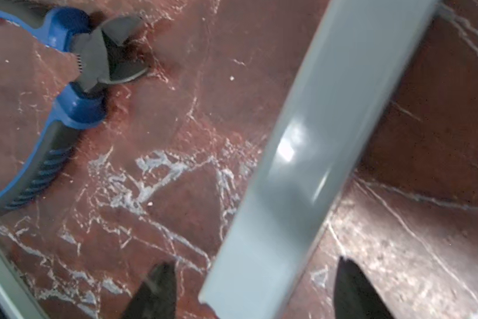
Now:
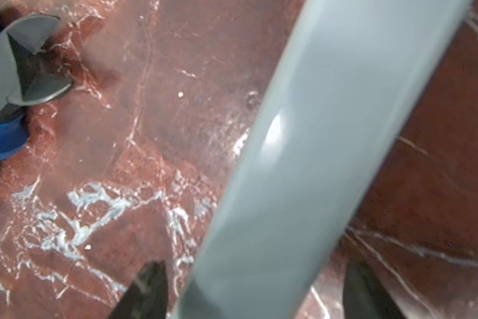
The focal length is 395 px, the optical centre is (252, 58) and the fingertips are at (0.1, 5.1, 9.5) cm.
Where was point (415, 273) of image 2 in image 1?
[413, 214]
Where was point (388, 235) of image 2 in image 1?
[391, 185]
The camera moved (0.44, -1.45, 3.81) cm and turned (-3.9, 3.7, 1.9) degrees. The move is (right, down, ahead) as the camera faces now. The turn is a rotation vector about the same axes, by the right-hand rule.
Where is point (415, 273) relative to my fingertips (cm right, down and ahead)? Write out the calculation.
In image 1: (413, 214)
Lens distortion: small
With the camera's turn undone = (413, 214) rotated by (3.9, -3.7, -1.9) degrees = (385, 176)
Parallax in y = 176 - 273 = -97 px
Pixels from centre = 176 - 58 = 118 px
Depth = (focal length * move down - pixels from centre * move ahead) / parallax = (395 * (-1.45) - 118 * 3.81) / (-97) = (-572.75 - 449.58) / (-97) = -1022.33 / (-97) = 10.5 cm
Right of the camera ~ 4.4 cm
Down from the camera ~ 5.3 cm
Offset = (right, down, depth) - fingertips = (4.4, 5.3, 10.5) - (0.1, 5.1, 9.5) = (4.3, 0.2, 1.0) cm
Between the fingers? maybe
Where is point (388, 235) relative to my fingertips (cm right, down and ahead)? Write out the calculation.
In image 1: (391, 185)
Lens distortion: small
With the camera's turn undone = (391, 185) rotated by (3.9, -3.7, -1.9) degrees = (364, 150)
Parallax in y = 150 - 235 = -85 px
Pixels from centre = 150 - 58 = 92 px
Depth = (focal length * move down - pixels from centre * move ahead) / parallax = (395 * (-1.45) - 92 * 3.81) / (-85) = (-572.75 - 350.52) / (-85) = -923.27 / (-85) = 10.9 cm
Right of the camera ~ 3.8 cm
Down from the camera ~ 4.6 cm
Offset = (right, down, depth) - fingertips = (3.8, 4.6, 10.9) - (0.1, 5.1, 9.5) = (3.7, -0.5, 1.4) cm
Between the fingers? maybe
